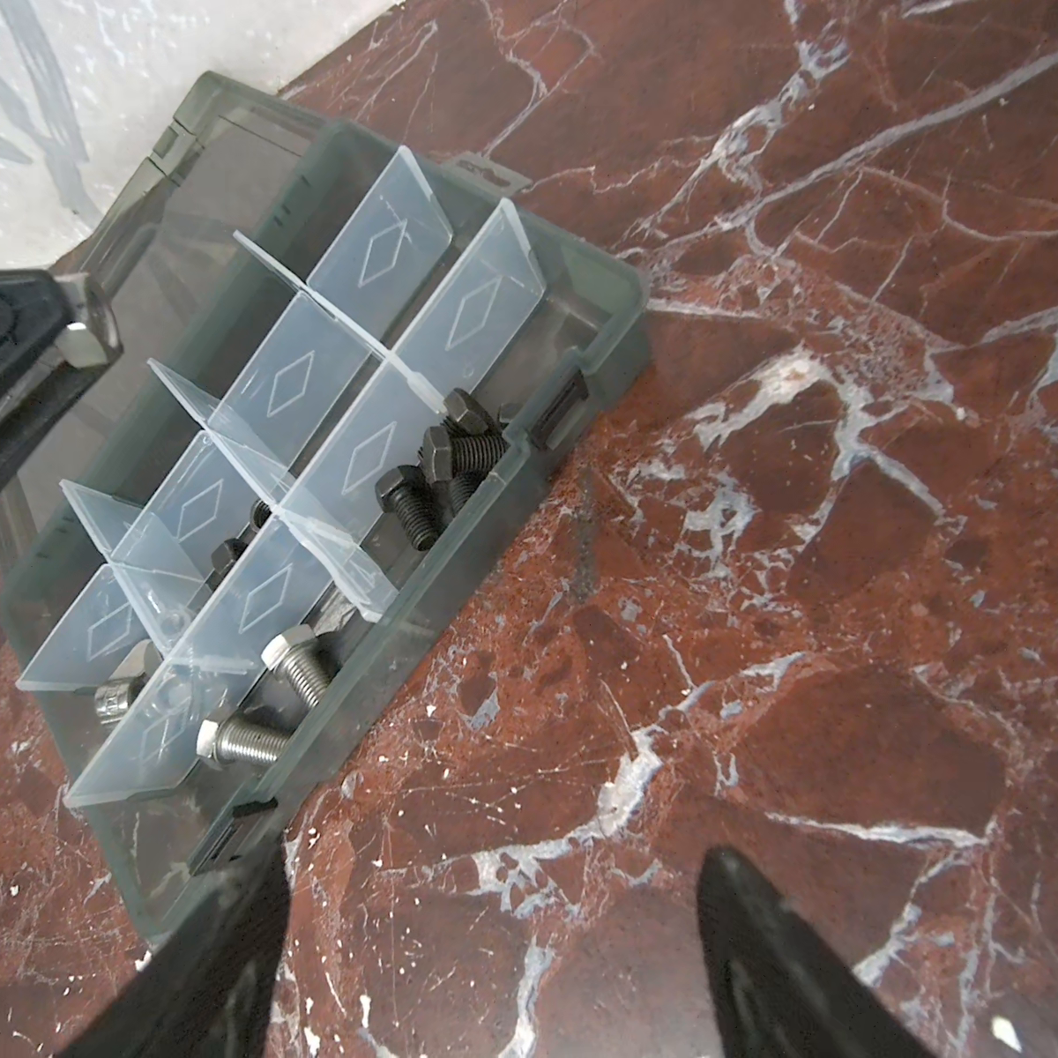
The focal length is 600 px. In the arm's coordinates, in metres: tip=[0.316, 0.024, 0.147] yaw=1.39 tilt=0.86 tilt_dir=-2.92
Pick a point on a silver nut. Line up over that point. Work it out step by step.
Silver nut: pixel (89, 323)
Going straight down, the gripper lands at: (637, 793)
Offset right in the picture ≈ -0.130 m
Offset up in the picture ≈ 0.133 m
Picture right, in the arm's axes = (cos(yaw), sin(yaw)) = (cos(1.39), sin(1.39)) = (0.180, 0.984)
Picture up, in the arm's axes = (-sin(yaw), cos(yaw)) = (-0.984, 0.180)
Move = offset right * picture right + offset up * picture up = -0.130 * (0.180, 0.984) + 0.133 * (-0.984, 0.180) = (-0.154, -0.104) m
Target = tip + move = (0.316, 0.024) + (-0.154, -0.104) = (0.162, -0.080) m
Distance to move = sqrt((-0.154)^2 + (-0.104)^2) = 0.186 m
Lined up before moving (within 0.02 m)? 0.186 >= 0.02, so no
